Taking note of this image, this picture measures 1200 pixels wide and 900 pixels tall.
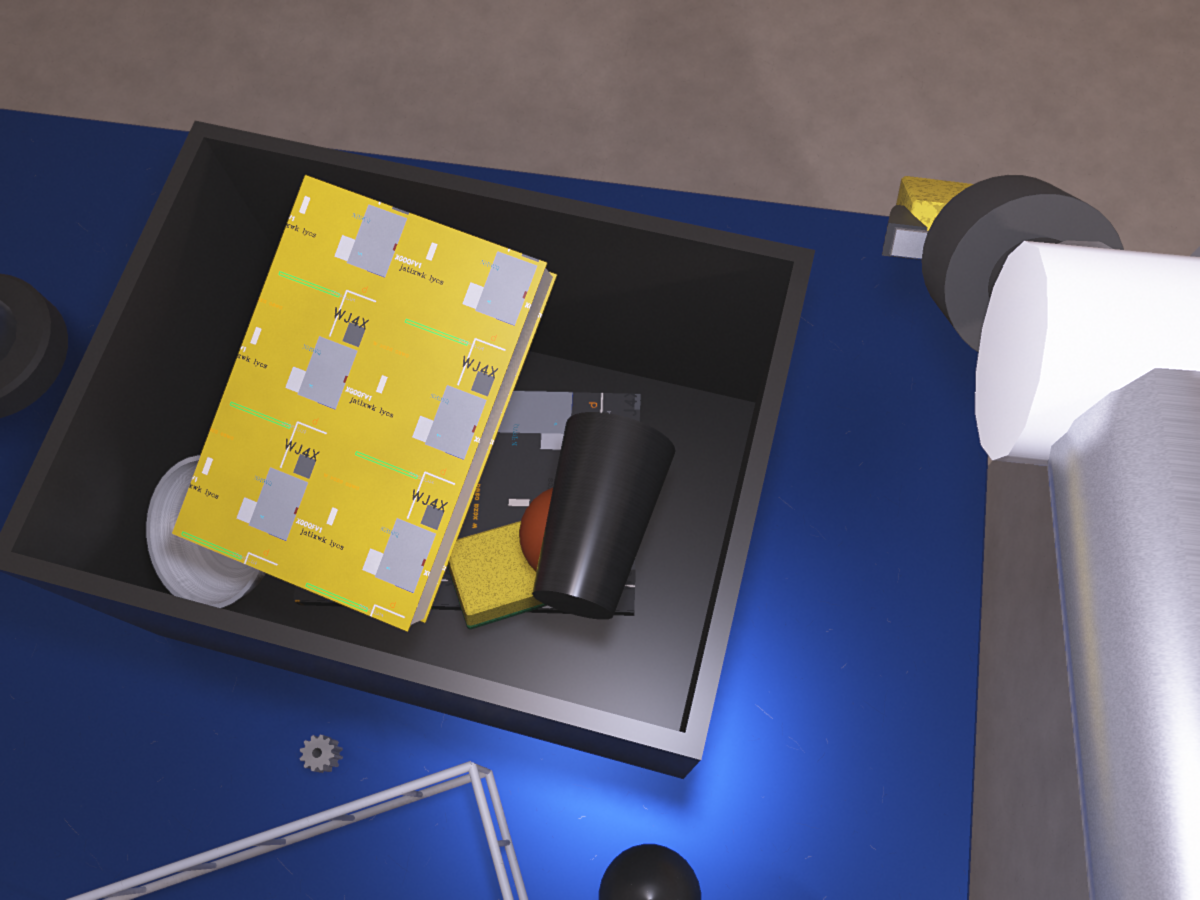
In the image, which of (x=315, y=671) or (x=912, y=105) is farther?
(x=912, y=105)

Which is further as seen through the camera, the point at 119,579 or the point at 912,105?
the point at 912,105

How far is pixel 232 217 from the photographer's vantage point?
71.7cm

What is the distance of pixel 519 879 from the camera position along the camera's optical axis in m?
0.702

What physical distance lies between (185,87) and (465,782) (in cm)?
159.6

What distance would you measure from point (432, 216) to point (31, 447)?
40.5cm

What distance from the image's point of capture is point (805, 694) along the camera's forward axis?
74.4 centimetres

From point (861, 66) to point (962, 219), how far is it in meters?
1.491

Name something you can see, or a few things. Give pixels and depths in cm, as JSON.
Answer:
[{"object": "cup", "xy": [599, 511], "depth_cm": 61.2}, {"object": "book", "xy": [364, 403], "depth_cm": 58.9}]

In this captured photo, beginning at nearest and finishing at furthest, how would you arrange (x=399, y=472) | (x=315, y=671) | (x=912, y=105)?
(x=399, y=472) → (x=315, y=671) → (x=912, y=105)

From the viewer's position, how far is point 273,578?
30.84 inches

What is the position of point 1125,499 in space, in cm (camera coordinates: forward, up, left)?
(31.9, -1.5, -16.1)

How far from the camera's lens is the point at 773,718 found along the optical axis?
73.9 centimetres

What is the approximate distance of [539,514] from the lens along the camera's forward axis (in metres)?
0.678

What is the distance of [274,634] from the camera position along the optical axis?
549 mm

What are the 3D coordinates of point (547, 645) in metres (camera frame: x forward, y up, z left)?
(0.759, -0.143, 0.038)

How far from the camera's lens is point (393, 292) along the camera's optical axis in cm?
58.9

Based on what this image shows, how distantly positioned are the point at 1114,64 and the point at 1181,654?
1.859m
